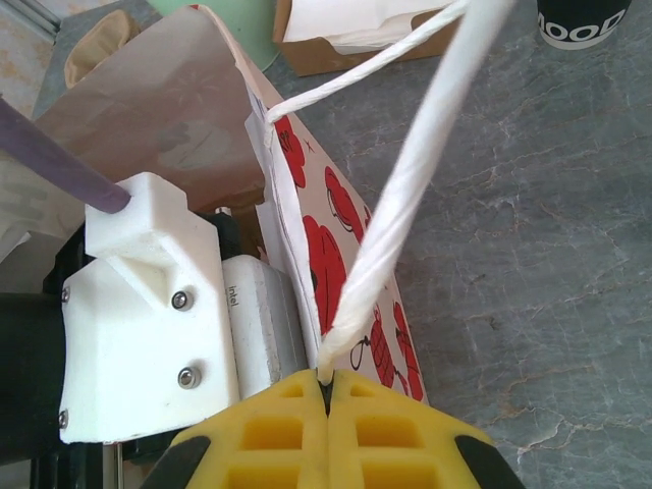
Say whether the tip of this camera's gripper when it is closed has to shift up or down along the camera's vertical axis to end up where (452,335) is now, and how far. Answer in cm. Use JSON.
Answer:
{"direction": "down", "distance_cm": 4.1}

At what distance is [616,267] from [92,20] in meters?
0.84

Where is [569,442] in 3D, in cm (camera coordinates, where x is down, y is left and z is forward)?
(14.0, -16.7, 27.4)

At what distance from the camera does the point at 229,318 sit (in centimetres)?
10.7

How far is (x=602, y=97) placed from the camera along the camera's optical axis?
1.066 feet

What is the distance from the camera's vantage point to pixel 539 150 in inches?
13.13

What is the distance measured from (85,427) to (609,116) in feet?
1.29

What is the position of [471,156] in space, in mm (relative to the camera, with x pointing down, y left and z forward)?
(-76, -126, 355)

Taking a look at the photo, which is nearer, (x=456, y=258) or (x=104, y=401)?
(x=104, y=401)

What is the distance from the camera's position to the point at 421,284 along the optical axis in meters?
0.34

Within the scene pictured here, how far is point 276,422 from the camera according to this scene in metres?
0.07

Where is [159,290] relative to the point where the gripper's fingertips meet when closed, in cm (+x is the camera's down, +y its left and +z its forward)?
(-2.2, 4.6, 1.3)

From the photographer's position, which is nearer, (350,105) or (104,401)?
(104,401)

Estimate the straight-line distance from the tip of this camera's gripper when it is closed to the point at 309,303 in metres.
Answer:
0.03

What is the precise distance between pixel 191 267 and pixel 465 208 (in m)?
0.29

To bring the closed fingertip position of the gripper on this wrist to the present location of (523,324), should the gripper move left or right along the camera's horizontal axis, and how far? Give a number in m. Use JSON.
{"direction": "right", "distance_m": 0.148}

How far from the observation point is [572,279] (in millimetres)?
299

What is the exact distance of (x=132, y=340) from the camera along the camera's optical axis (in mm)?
111

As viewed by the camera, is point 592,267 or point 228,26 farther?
point 228,26

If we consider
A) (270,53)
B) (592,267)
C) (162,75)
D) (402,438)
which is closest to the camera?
(402,438)

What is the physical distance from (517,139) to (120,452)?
35.2 centimetres

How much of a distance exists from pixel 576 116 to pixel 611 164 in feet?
0.17

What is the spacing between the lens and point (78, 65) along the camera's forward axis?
489 mm

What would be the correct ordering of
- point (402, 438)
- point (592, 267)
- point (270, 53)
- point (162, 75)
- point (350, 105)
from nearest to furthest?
point (402, 438)
point (162, 75)
point (592, 267)
point (350, 105)
point (270, 53)

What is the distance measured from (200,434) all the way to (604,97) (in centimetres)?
38.8

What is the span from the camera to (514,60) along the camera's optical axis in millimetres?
363

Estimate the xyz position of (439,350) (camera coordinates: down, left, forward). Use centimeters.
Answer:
(8.9, -8.9, 32.3)
